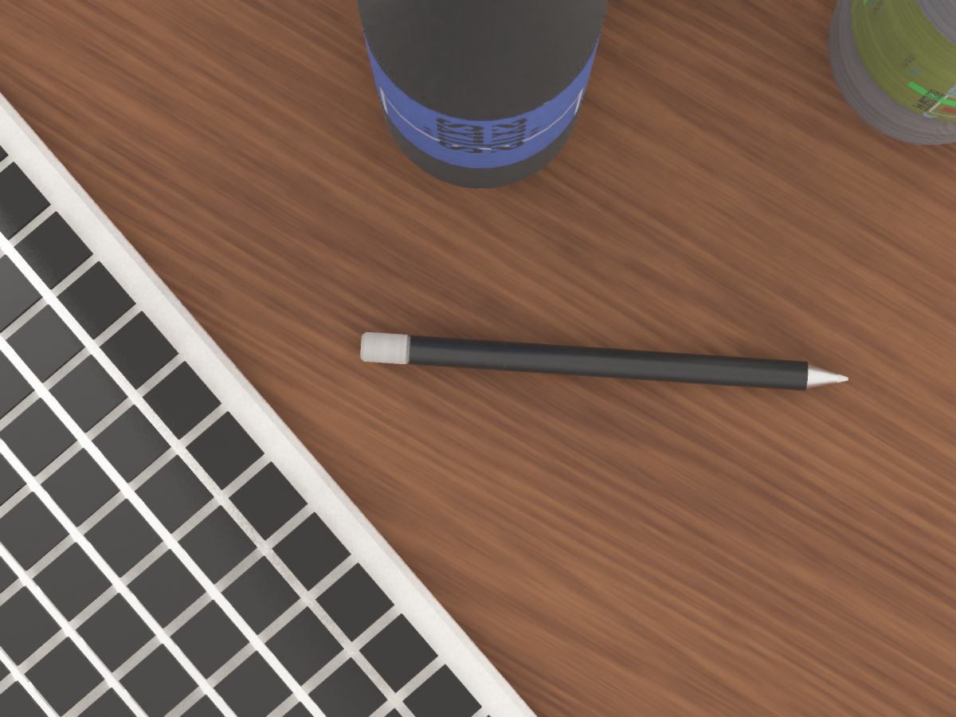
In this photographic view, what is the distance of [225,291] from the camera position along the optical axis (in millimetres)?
652

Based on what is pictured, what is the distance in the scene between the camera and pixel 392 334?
64.5 cm

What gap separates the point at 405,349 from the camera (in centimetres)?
64.2

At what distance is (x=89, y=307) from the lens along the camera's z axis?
63.5cm

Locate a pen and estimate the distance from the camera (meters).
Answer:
(594,362), 0.642 meters

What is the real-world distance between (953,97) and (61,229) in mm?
252

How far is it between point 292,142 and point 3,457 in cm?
12.5

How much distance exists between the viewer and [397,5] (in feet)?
1.628

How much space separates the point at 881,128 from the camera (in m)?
0.651

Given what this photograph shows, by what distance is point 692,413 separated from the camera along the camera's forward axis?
0.650m

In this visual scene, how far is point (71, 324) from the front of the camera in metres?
0.637

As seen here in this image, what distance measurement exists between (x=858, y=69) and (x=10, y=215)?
0.804 ft

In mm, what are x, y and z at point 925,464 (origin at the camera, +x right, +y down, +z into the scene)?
(131, 31, 649)

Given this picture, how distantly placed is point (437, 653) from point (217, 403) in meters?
0.095

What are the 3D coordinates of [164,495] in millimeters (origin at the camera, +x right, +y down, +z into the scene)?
(-89, 39, 631)
